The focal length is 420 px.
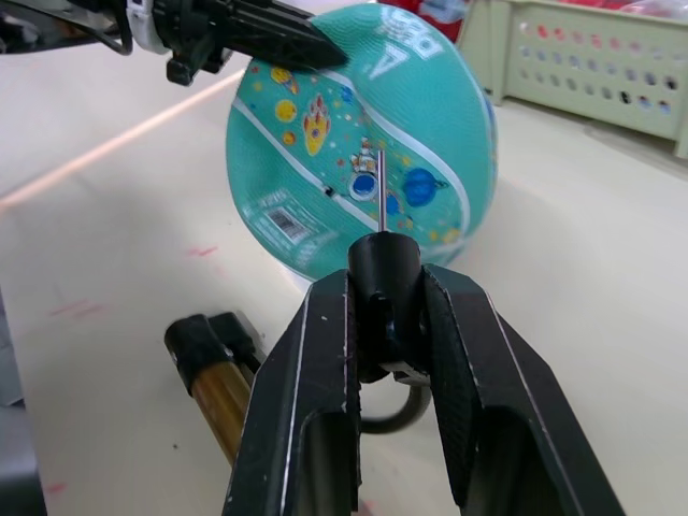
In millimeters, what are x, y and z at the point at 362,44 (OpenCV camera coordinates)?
(9, -124, 247)

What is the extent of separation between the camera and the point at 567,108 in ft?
1.53

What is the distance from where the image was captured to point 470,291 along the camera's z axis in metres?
0.08

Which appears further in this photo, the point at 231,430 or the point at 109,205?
the point at 109,205

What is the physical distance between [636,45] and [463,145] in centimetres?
31.8

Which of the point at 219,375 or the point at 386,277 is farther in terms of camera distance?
the point at 219,375

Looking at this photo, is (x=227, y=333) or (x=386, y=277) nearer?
(x=386, y=277)

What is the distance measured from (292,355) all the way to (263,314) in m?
0.22

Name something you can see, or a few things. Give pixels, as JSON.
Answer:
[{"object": "needle", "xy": [382, 192]}]

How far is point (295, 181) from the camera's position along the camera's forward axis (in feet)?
0.88

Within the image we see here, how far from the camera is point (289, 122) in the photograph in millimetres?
271

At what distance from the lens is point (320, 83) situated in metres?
0.26

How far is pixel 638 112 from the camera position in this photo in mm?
424

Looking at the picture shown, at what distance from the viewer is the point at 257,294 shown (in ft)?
0.98

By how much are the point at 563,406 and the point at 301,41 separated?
0.25 m

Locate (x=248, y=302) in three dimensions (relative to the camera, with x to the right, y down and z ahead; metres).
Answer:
(-0.068, 0.034, 0.292)

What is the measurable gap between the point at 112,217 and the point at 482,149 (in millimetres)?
302

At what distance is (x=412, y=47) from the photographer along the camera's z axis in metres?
0.23
